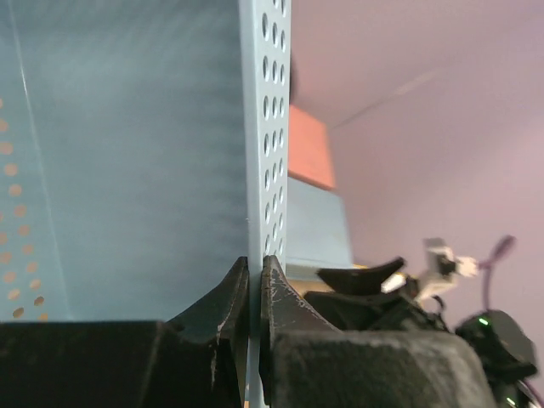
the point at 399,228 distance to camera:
89.3 centimeters
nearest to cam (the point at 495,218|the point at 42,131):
the point at 42,131
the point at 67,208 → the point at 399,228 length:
81.7 centimeters
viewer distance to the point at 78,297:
25.7 centimeters
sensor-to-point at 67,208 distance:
23.6 centimeters
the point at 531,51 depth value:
71.3 centimeters
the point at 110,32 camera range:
19.5 centimeters
